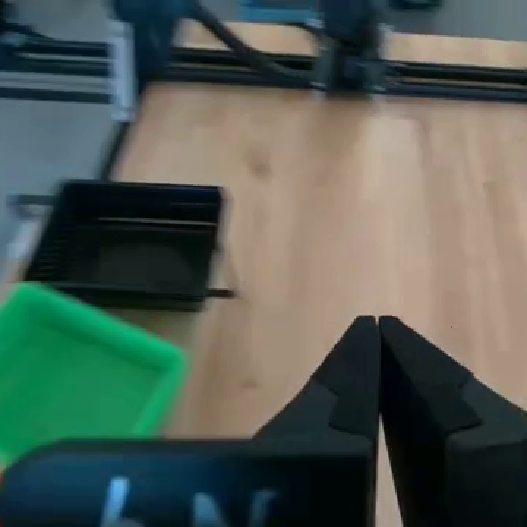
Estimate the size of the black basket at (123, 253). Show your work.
Real span ≈ 15.6 cm
Opposite edges: (41, 241), (214, 249)
Span in the image = √((214 - 41)² + (249 - 241)²) = 173 px
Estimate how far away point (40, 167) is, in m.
1.64
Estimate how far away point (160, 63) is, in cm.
82.3
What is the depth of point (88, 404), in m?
0.38
